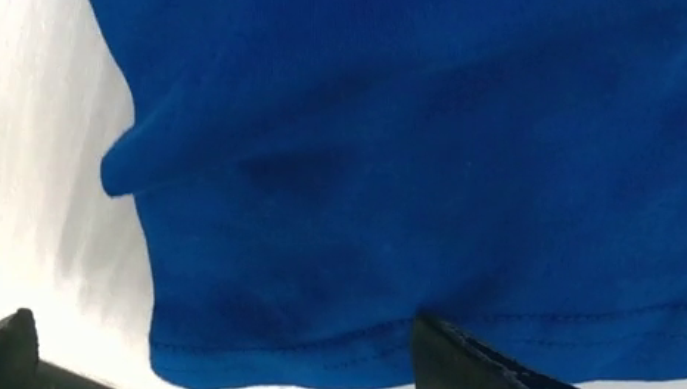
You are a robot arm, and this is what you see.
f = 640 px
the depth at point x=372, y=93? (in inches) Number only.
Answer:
5
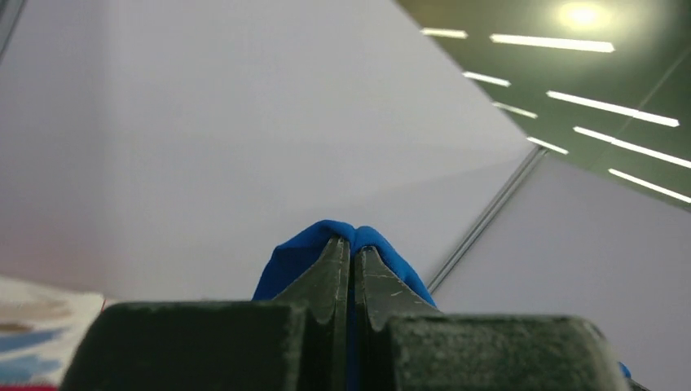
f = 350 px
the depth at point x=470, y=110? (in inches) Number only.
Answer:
38
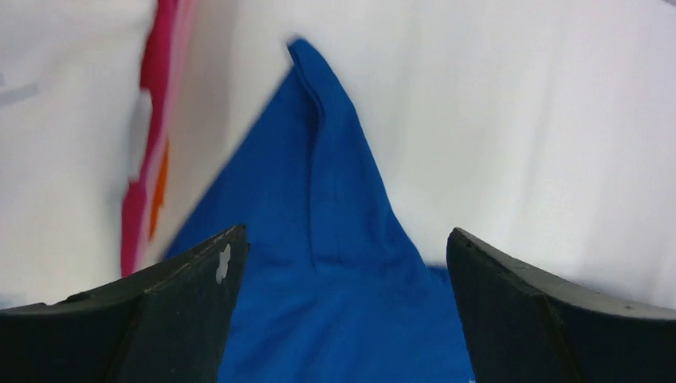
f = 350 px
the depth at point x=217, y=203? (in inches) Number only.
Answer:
9
